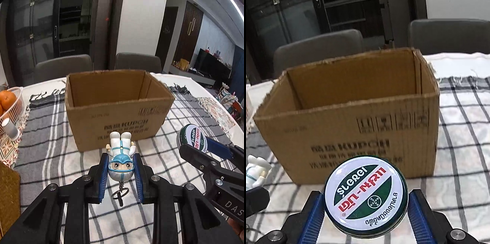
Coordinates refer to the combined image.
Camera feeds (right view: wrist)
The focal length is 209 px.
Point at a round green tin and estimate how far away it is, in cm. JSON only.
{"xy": [366, 196], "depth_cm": 10.8}
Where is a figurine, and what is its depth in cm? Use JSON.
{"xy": [250, 175], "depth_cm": 14.4}
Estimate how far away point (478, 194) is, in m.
0.27
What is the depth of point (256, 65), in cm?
166.5
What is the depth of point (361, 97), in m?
0.38
